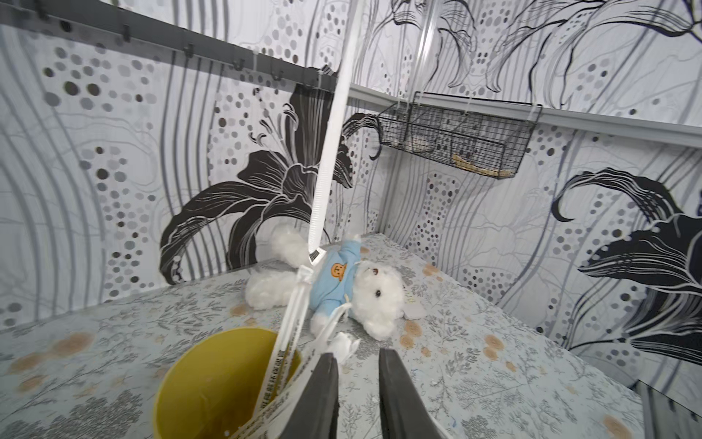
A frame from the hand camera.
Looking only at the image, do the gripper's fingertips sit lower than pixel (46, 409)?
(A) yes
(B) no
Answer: B
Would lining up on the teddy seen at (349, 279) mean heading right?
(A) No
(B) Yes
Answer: A
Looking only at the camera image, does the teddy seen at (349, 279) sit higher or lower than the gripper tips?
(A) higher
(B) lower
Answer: A
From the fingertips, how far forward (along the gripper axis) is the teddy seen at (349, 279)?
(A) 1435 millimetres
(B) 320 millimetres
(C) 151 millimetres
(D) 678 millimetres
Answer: B
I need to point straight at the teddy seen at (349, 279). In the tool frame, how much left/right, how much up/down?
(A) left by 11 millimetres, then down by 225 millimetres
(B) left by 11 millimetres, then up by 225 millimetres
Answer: A
